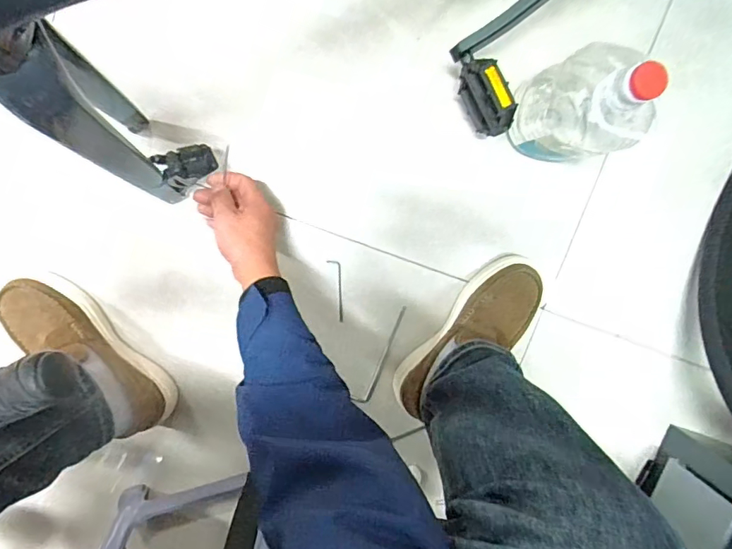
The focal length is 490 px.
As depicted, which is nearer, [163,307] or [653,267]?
[163,307]

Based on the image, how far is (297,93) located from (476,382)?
1.511ft

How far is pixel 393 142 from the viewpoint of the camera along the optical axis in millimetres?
711

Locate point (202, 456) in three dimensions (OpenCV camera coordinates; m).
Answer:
(-0.254, 0.283, 0.766)

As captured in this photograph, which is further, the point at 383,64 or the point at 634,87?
the point at 383,64

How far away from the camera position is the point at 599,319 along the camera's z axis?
924 millimetres

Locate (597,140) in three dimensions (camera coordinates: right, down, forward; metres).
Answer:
(0.315, -0.183, 0.673)

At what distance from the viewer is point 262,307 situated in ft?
1.657

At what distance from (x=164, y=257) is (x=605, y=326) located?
761 millimetres

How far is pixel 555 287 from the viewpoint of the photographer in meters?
1.012

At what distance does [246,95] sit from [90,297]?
0.354 metres

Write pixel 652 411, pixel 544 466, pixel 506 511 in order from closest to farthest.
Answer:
pixel 506 511, pixel 544 466, pixel 652 411

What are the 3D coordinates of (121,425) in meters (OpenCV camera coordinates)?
(-0.310, 0.191, 0.626)

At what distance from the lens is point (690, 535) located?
0.686 metres

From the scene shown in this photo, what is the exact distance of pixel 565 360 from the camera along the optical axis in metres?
1.011

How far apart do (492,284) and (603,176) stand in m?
0.372

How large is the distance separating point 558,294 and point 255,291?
0.713 metres

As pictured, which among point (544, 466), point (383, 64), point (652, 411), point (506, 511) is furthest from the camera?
point (652, 411)

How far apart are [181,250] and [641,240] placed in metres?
0.729

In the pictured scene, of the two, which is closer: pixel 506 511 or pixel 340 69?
pixel 506 511

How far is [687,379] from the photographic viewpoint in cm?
74.1

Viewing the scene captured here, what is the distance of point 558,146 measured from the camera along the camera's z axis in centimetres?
59.5

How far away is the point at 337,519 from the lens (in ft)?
1.090
